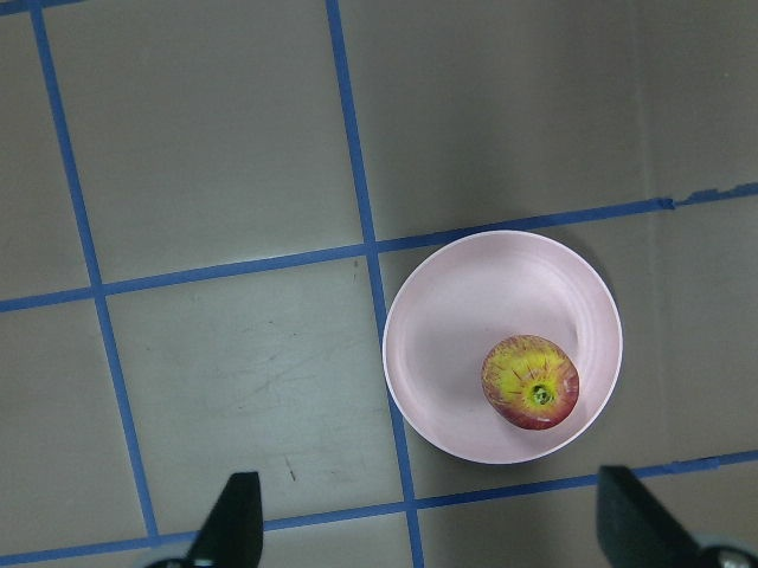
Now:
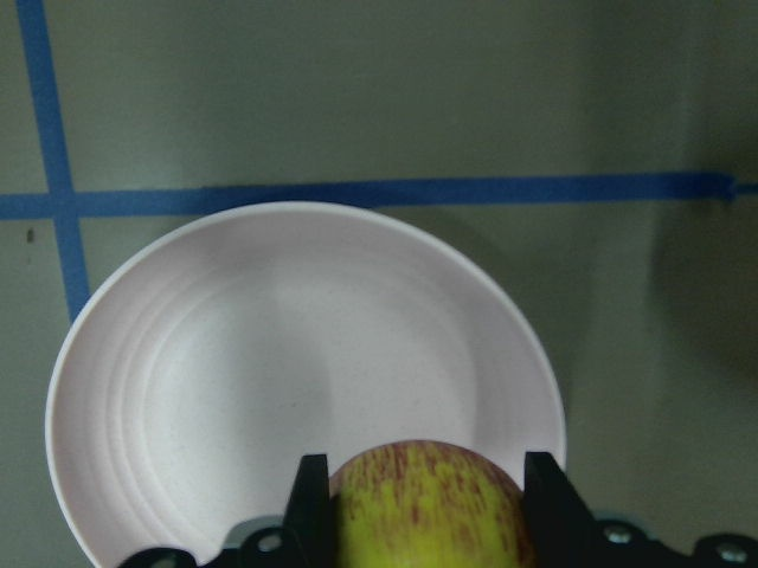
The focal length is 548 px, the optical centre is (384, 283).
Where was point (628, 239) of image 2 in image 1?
[632, 232]
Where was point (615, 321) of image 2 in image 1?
[632, 271]
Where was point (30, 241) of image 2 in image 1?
[356, 267]
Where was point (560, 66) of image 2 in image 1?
[590, 161]
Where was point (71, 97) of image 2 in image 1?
[376, 199]
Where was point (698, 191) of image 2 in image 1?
[659, 207]
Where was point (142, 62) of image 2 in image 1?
[408, 181]
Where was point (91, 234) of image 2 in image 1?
[384, 261]
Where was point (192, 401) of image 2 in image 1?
[435, 335]
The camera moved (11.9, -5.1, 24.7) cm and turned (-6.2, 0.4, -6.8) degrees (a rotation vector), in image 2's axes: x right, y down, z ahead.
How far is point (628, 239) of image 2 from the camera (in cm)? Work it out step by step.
Same point in image 1: (632, 232)
Lens distortion: small
Without the rotation = (632, 232) rotated by (6.2, -0.4, 6.8) degrees = (638, 202)
Parallax in y = 202 - 239 = -37 px
Pixels from centre = 202 - 283 = -81 px
Depth = (focal length * move down - pixels from centre * move ahead) / parallax = (548 * (-5.1) - (-81) * 24.7) / (-37) = (-2794.8 - (-2000.7)) / (-37) = -794.1 / (-37) = 21.5 cm
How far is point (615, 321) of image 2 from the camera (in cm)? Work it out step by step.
Same point in image 1: (632, 271)
Lens distortion: small
Without the rotation = (632, 271) rotated by (6.2, -0.4, 6.8) degrees = (632, 241)
Parallax in y = 241 - 321 = -80 px
Pixels from centre = 241 - 283 = -42 px
Depth = (focal length * move down - pixels from centre * move ahead) / parallax = (548 * (-5.1) - (-42) * 24.7) / (-80) = (-2794.8 - (-1037.4)) / (-80) = -1757.4 / (-80) = 22.0 cm
